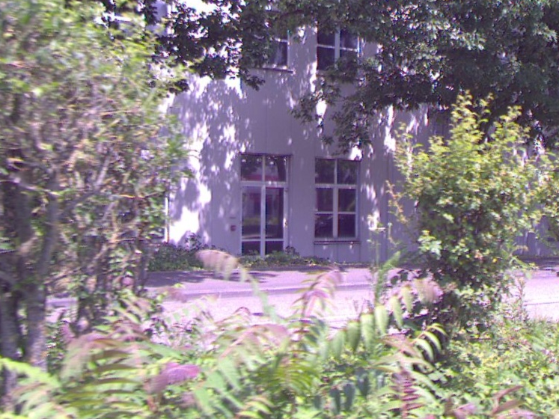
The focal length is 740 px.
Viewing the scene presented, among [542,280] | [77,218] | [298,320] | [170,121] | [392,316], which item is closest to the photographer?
[77,218]

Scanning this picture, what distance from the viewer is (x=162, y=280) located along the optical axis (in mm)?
4450

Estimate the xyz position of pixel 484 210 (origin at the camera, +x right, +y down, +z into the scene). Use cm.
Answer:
(113, 1, 398)

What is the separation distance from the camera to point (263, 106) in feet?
86.4

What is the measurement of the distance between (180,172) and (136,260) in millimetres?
594

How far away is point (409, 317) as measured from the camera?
168 inches

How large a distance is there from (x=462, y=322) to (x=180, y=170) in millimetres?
1876

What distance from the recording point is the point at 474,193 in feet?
12.8

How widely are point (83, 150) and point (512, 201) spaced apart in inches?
92.1

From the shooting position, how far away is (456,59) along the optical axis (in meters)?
16.7

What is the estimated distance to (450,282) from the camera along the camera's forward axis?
4031 millimetres

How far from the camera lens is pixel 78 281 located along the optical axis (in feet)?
11.4

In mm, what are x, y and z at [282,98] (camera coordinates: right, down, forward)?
(148, -3870, 26579)

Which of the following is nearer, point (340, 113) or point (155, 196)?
point (155, 196)

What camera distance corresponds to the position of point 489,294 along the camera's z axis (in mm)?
4217

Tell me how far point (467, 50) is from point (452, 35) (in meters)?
0.75

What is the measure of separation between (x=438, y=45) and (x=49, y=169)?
16.0m

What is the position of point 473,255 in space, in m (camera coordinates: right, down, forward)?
(1.07, 0.24, 4.00)

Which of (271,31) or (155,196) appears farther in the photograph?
(271,31)

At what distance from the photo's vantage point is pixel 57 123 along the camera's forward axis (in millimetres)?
2760

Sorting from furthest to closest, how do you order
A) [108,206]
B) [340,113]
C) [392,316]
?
[340,113]
[392,316]
[108,206]

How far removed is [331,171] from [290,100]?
10.0 ft

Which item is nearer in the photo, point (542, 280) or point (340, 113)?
point (542, 280)
